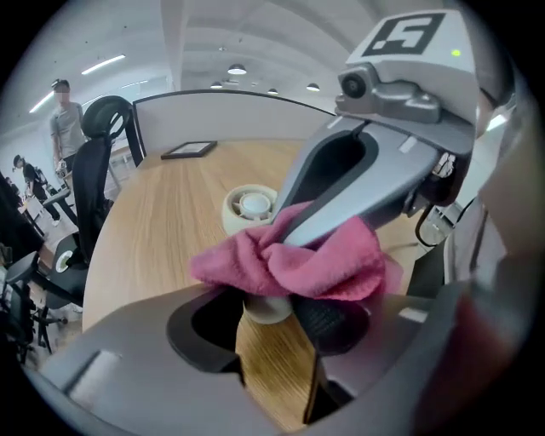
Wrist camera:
[request] Let me know the depth of the spot at pixel (246,179).
1. 6.8in 2. 10.8in 3. 2.7in 4. 4.3in
[reply] 2
[request] Is the spot at pixel (333,165) set back farther from the camera than the spot at pixel (169,158)?
1. No 2. Yes
[reply] 1
[request] Can you tell me which is farther away, the spot at pixel (198,188) or the spot at pixel (226,271)?
1. the spot at pixel (226,271) 2. the spot at pixel (198,188)
[reply] 2
[request] Estimate the distance between the camera and the spot at pixel (327,237).
1. 3.0in 2. 5.7in 3. 11.1in 4. 1.5in
[reply] 1
[request] distance camera the spot at pixel (252,172)
1. 24.4in 2. 12.1in
[reply] 2
[request] What's the straight distance from the spot at pixel (252,172) over to the spot at pixel (333,165)?
1. 9.1in 2. 37.0in 3. 4.5in 4. 18.3in
[reply] 1
